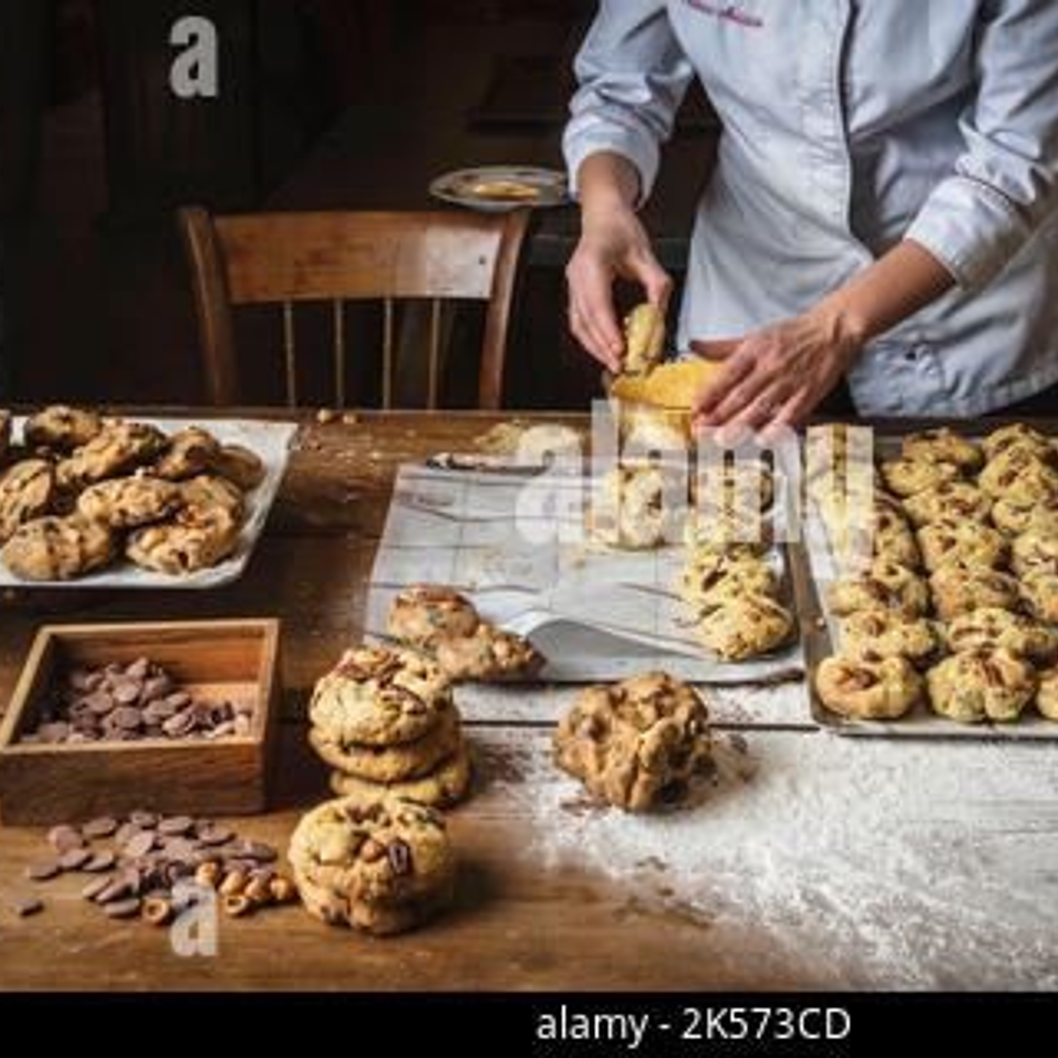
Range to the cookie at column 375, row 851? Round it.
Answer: Looks like 1.43m.
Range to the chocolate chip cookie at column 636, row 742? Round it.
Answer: Looks like 1.54m.
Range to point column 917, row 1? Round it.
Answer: Looks like 2.11m.
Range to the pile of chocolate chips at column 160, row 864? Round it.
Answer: Looks like 1.48m.
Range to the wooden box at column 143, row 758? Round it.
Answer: Looks like 1.51m.
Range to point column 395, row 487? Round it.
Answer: Looks like 1.96m.
